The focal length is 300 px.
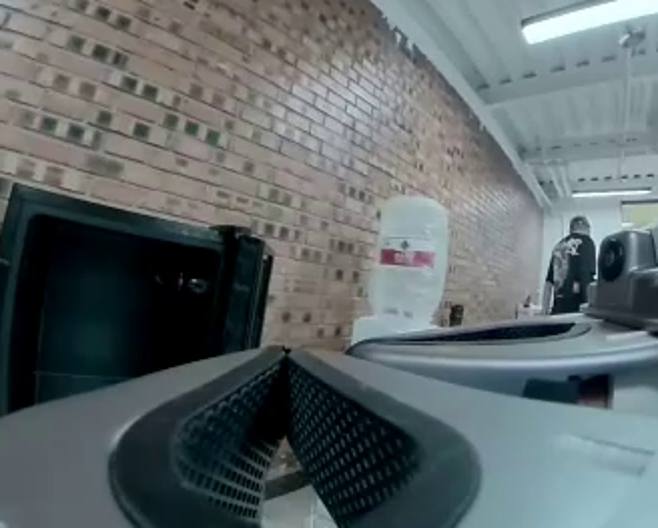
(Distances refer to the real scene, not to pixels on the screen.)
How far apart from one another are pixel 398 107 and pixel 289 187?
0.85 m

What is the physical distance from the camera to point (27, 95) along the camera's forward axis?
419mm

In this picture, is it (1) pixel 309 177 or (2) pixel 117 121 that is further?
(1) pixel 309 177

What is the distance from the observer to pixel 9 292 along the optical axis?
26.8 centimetres

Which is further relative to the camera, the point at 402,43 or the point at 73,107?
the point at 402,43

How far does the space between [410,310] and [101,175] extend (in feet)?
3.29

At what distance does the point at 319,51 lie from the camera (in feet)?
3.36

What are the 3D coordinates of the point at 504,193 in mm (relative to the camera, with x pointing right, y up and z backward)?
(1801, 651, -2876)

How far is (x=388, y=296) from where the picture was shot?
3.461 feet

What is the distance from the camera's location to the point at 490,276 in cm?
265.6

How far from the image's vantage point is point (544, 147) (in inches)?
131.75

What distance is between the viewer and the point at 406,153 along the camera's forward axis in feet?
4.92

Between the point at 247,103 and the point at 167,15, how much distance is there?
372mm

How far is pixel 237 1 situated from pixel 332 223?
89.0cm

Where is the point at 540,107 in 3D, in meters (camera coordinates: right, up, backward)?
(2.224, 1.475, -2.570)

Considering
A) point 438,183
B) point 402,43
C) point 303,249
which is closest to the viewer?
point 303,249

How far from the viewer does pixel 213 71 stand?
2.448 feet

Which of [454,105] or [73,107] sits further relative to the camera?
[454,105]

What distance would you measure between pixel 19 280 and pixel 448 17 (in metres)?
2.58

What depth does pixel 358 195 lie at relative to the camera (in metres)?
1.26

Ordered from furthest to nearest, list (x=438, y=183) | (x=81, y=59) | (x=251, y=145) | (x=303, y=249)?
(x=438, y=183) → (x=303, y=249) → (x=251, y=145) → (x=81, y=59)

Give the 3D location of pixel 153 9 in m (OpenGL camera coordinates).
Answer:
(-0.485, 0.715, -0.575)

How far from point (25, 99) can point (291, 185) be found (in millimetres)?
828
